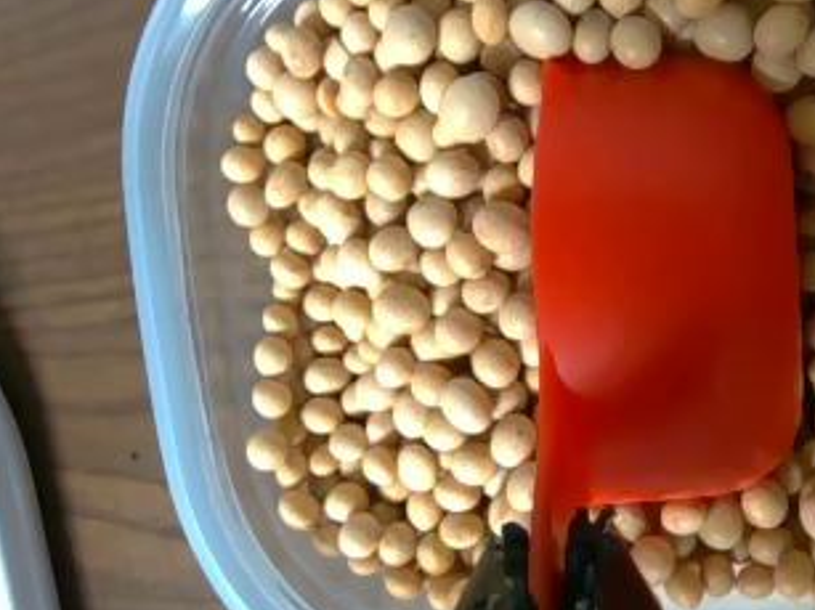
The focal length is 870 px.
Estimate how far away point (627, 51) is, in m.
0.108
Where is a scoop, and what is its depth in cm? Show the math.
Position in the image: (665, 224)
Opposite edges: (539, 341), (799, 343)
Span in the image = sqrt((799 - 539)^2 + (343 - 341)^2) = 260 px
Physical span ≈ 3.0 cm
Depth = focal length * physical span / span in the image = 870 * 3.0 / 260 = 10.0 cm
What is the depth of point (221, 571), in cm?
12.8
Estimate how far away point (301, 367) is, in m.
0.135
